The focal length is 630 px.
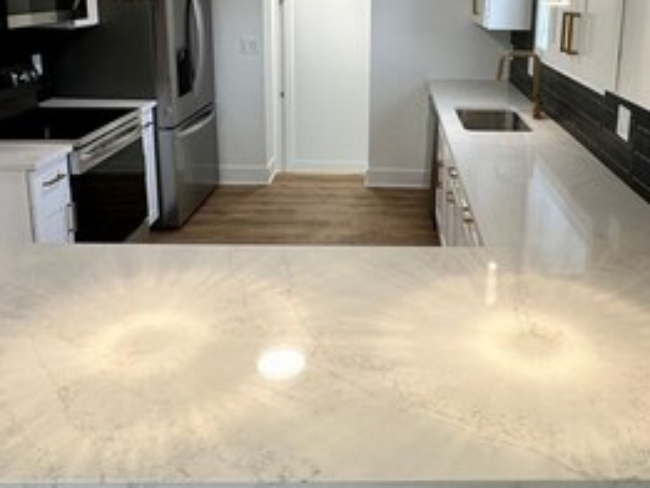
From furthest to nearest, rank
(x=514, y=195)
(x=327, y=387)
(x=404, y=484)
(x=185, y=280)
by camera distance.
(x=514, y=195)
(x=185, y=280)
(x=327, y=387)
(x=404, y=484)

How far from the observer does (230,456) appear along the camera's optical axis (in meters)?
1.11

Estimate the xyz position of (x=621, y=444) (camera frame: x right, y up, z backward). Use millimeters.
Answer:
(490, -315, -1052)

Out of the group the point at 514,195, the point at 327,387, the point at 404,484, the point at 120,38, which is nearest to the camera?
the point at 404,484

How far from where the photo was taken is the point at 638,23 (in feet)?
4.57

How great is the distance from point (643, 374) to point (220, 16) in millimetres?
4397

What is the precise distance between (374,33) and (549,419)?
407 centimetres

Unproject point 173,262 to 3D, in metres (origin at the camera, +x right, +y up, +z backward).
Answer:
(-0.38, -0.02, -1.76)

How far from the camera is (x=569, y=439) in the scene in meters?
1.07

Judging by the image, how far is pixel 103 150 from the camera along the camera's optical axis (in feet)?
11.7

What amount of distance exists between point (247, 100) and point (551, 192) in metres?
3.35

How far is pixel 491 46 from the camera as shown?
460 cm

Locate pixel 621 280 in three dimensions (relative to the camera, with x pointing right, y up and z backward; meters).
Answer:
(0.77, -0.09, -1.57)

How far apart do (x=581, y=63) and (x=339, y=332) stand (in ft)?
3.85

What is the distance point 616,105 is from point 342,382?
5.78 feet

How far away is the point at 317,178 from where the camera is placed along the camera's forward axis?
5.57m

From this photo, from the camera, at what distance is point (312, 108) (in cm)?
574

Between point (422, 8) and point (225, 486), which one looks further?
point (422, 8)

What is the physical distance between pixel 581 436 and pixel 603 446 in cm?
4

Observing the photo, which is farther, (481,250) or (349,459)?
(481,250)

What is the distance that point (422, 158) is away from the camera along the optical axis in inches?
200

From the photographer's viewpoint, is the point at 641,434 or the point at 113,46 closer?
the point at 641,434

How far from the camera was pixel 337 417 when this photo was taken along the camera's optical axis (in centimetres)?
118
